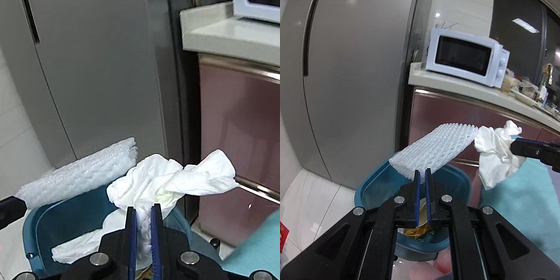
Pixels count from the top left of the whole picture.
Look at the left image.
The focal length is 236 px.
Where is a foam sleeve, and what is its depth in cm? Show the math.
Position in the image: (82, 176)
Edge pixels: (72, 162), (85, 192)
Size in pixels = √((85 − 72)² + (192 − 162)²) = 33 px
True size ≈ 2.5 cm
Depth = focal length × true size ÷ size in pixels = 236 × 2.5 ÷ 33 = 17.9 cm
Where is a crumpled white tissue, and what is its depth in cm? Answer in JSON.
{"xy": [170, 182], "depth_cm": 13.8}
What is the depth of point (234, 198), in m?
0.649
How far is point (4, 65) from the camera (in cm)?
104.2
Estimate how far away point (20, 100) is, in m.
1.198
